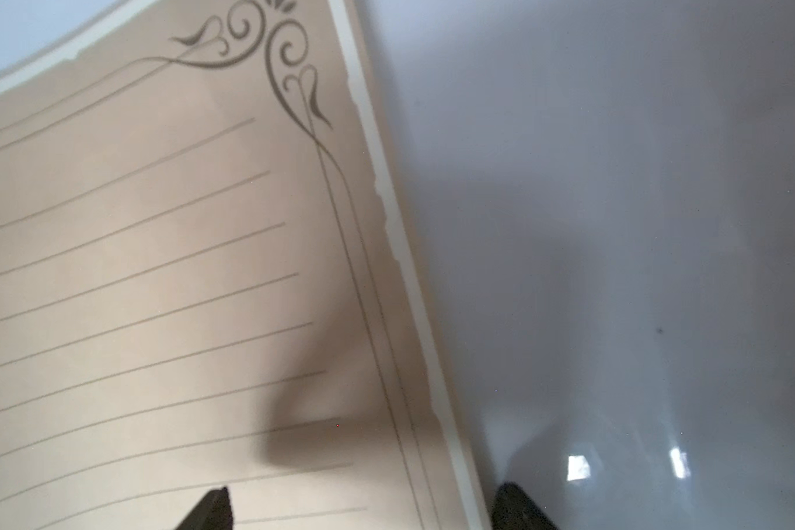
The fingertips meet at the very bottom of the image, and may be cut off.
Are my finger tips less than 4 centimetres off from the paper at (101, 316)? Yes or no? Answer: no
